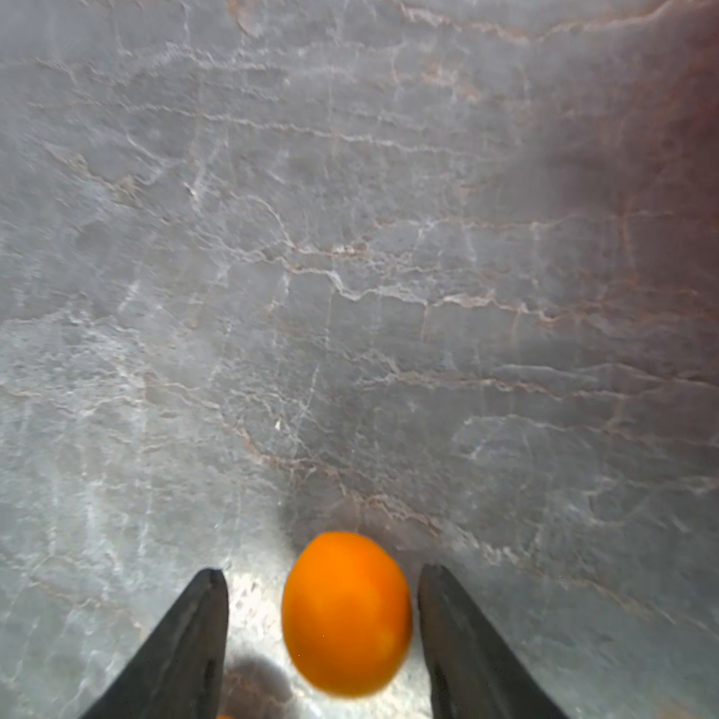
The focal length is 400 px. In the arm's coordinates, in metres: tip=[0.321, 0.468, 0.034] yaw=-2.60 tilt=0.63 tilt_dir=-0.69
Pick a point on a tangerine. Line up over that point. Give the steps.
Tangerine: pixel (347, 612)
Going straight down, the gripper lands at: (324, 588)
Error right in the picture ≈ 0.007 m
Error up in the picture ≈ -0.002 m
Picture right, in the arm's axes = (cos(yaw), sin(yaw)) = (cos(-2.60), sin(-2.60)) = (-0.857, -0.516)
Picture up, in the arm's axes = (-sin(yaw), cos(yaw)) = (0.516, -0.857)
Move = error right * picture right + error up * picture up = 0.007 * (-0.857, -0.516) + (-0.002) * (0.516, -0.857) = (-0.007, -0.002) m
Goal = tip + move = (0.321, 0.468) + (-0.007, -0.002) = (0.314, 0.466) m
Distance to move = sqrt((-0.007)^2 + (-0.002)^2) = 0.007 m
Lined up before the move (within 0.02 m)? 0.007 < 0.02, so yes
